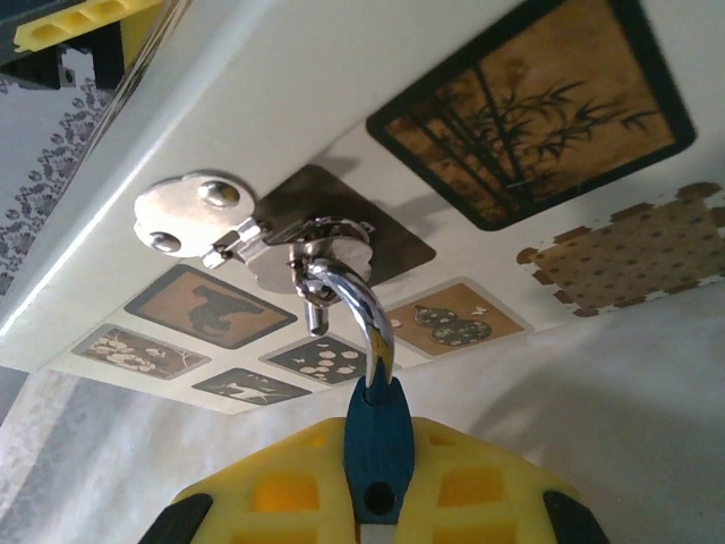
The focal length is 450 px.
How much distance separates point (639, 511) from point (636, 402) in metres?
0.018

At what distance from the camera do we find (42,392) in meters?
0.452

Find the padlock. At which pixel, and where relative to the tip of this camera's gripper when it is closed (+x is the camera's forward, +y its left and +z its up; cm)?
(380, 448), offset (-2.1, -0.2, 0.8)

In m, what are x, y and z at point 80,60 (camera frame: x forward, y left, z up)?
(0.626, 0.400, 0.307)

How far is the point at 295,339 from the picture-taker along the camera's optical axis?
0.112m

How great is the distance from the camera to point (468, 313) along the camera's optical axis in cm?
9.6

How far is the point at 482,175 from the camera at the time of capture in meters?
0.062

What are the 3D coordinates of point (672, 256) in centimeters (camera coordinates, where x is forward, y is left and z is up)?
(7.5, -5.3, 0.3)

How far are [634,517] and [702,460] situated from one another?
0.047ft

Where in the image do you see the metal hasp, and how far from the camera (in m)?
(227, 220), 0.066 m

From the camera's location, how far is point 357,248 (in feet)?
0.237

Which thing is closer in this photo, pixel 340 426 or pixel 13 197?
pixel 340 426

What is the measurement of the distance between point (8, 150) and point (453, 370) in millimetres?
710

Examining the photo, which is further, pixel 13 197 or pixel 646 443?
pixel 13 197

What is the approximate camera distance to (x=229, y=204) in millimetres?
64

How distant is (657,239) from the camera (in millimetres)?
72

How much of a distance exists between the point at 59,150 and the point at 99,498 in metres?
0.561

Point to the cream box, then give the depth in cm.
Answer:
[283,102], 5.1 cm

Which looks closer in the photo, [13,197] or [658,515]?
[658,515]

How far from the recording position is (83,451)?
0.940ft
